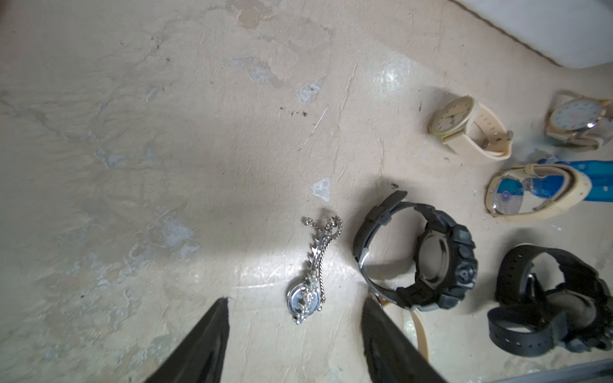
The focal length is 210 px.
Input: Does the surface at 536,93 sit beyond the 14 cm mark from the camera? Reply YES or NO.
Output: YES
Input: Is the surface at 96,116 set back farther from the camera than the surface at 367,294? Reply YES or NO.
Output: NO
Input: How far does the surface at 536,93 sit from the surface at 367,294 (centimeters)?
Output: 23.8 cm
Input: Does the surface at 83,269 or the surface at 417,136 sit farther from the camera?
Output: the surface at 417,136
Input: How far does the surface at 450,104 lie from the point of view of this shot (centimeters)?
Output: 17.2 cm
Input: Checking: how far is the surface at 83,269 from the surface at 450,104 (centimeters)?
Output: 28.7 cm
